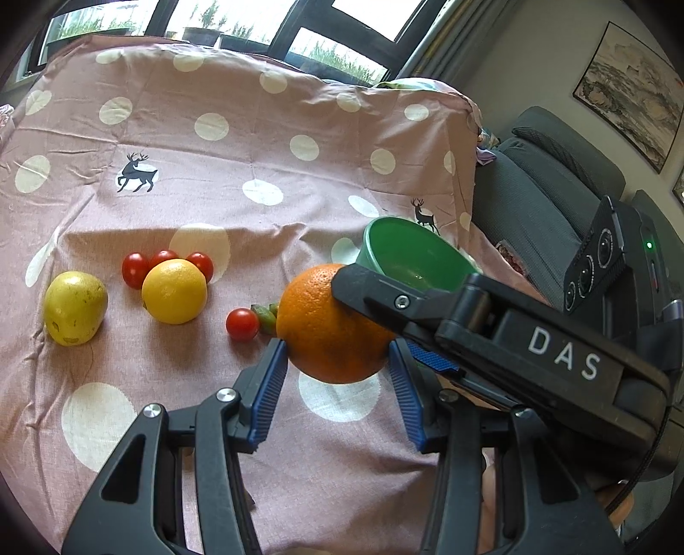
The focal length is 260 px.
(1) Of the two, the spot at pixel (234,161) and the spot at pixel (269,328), which one is farther back? Format: JSON
Solution: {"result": "spot at pixel (234,161)"}
(2) Of the two, the spot at pixel (290,475) and the spot at pixel (433,278), which one is farther back? Format: JSON
Solution: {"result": "spot at pixel (433,278)"}
(3) Of the two, the spot at pixel (266,367) and the spot at pixel (290,447), which one is farther back? Format: JSON
Solution: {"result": "spot at pixel (290,447)"}
(4) How far does the camera sit from the spot at pixel (469,96) (inches)? Format: JSON
Solution: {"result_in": 40.7}
(5) What distance separates the spot at pixel (266,367) from the spot at pixel (234,161) (inches)? Format: JSON
Solution: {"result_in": 15.4}
(6) How far do you reckon the spot at pixel (290,447) is from the spot at pixel (433,278) (inches)? Format: JSON
Solution: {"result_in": 11.4}
